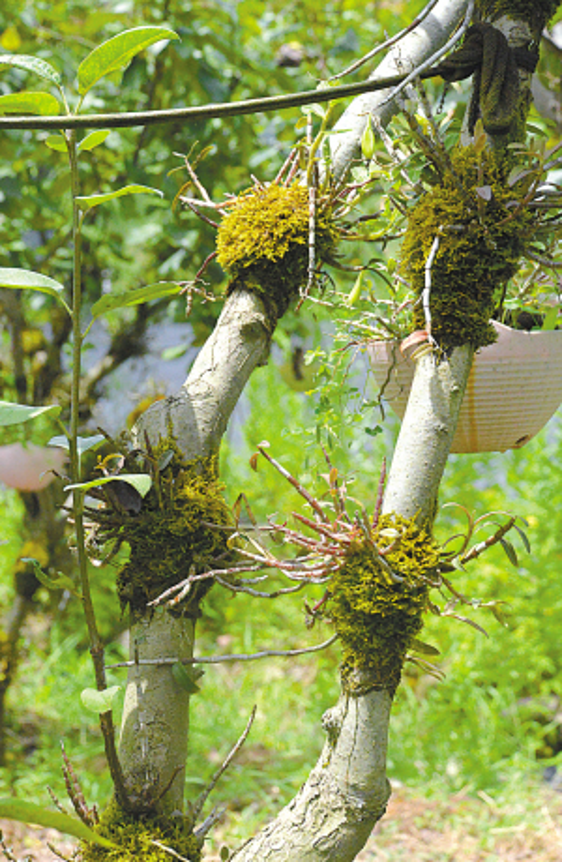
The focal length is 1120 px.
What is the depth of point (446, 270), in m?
1.17
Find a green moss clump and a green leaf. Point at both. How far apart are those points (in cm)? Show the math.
Green moss clump: at (465, 248), depth: about 116.4 cm
Green leaf: at (118, 53), depth: about 107.5 cm
Offset across the image: about 38.8 cm
Depth offset = 116.4 - 107.5 = 8.9 cm
Total distance = sqrt(offset across the image^2 + depth offset^2) = sqrt(38.8^2 + 8.9^2) = 39.8 cm
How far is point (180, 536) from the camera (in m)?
1.20
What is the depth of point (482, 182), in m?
1.13
